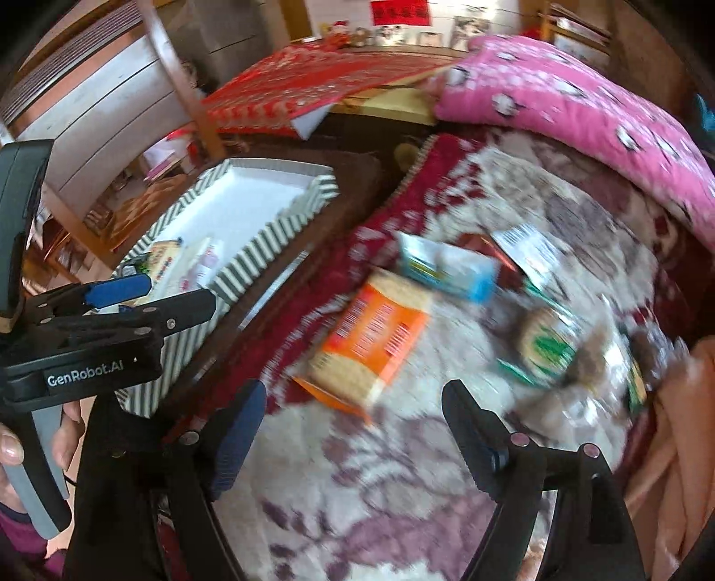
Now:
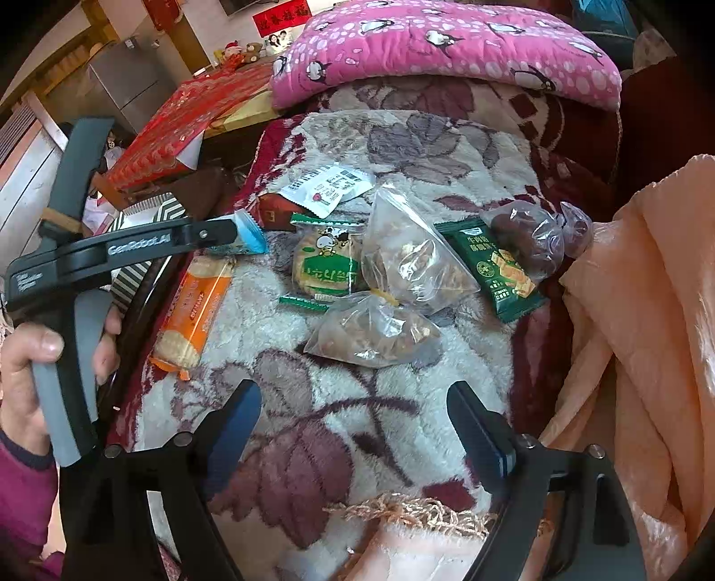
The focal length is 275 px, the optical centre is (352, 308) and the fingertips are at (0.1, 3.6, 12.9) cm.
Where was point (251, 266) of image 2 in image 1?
[453, 308]
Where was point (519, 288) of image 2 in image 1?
[640, 396]
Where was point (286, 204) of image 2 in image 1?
[505, 258]
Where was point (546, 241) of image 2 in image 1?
[660, 362]
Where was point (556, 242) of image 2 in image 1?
[664, 365]
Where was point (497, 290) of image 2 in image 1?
[631, 394]
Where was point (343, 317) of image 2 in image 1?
[569, 405]
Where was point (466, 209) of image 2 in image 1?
[615, 313]
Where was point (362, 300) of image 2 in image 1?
[583, 393]
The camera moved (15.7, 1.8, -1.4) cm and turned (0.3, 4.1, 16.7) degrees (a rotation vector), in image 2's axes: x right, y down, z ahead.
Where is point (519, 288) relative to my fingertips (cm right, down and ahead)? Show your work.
In image 1: (640, 396)
Lens distortion: too large to triangulate
Estimated depth: about 17.3 cm
Right of the camera: about 12.1 cm
Down from the camera: about -1.4 cm
Offset = (right, down, depth) - fingertips = (12.1, -1.4, 17.3) - (0.1, 3.6, 12.9) = (12.0, -5.0, 4.4) cm
Would the fingertips close on that exact spot? no
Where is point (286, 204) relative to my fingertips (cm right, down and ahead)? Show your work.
In image 1: (505, 258)
Lens distortion: too large to triangulate
Estimated depth: about 22.6 cm
Right of the camera: about -5.9 cm
Down from the camera: about -9.2 cm
Offset = (right, down, depth) - fingertips = (-5.9, -9.2, 22.6) - (0.1, 3.6, 12.9) = (-6.0, -12.8, 9.7) cm
Would the fingertips close on that exact spot? no
